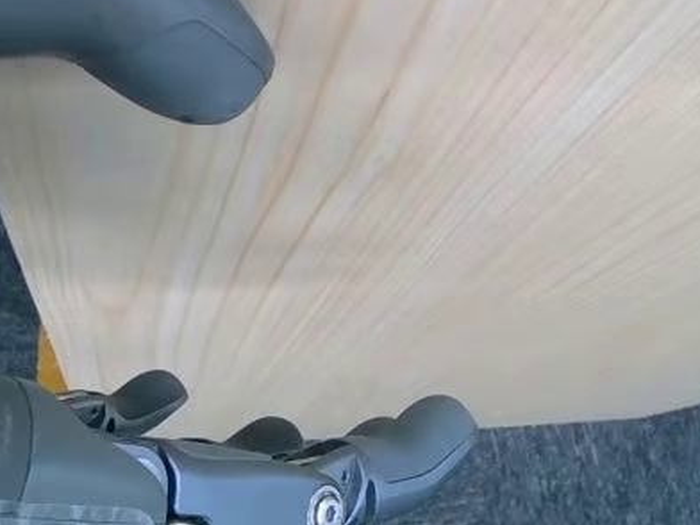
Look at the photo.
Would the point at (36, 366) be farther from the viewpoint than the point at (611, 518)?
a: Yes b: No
b
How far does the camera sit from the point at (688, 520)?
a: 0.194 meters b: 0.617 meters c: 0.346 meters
b
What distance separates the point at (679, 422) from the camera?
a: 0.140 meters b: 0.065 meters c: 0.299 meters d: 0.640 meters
d
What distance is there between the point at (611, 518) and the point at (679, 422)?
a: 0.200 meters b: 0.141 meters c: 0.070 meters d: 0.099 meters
d
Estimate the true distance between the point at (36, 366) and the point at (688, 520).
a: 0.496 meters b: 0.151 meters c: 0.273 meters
a
